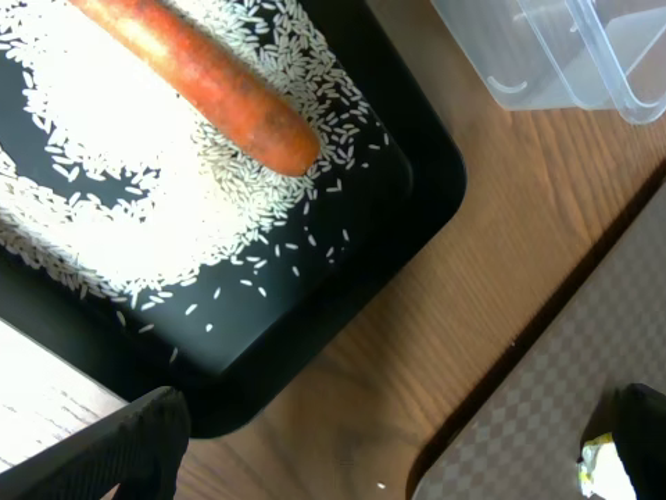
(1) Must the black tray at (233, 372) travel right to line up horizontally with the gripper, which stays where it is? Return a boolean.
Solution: True
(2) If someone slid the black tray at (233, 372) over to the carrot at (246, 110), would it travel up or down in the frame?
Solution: Up
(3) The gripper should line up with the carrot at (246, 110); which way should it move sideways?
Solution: Left
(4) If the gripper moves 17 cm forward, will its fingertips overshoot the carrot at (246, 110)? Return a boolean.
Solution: True
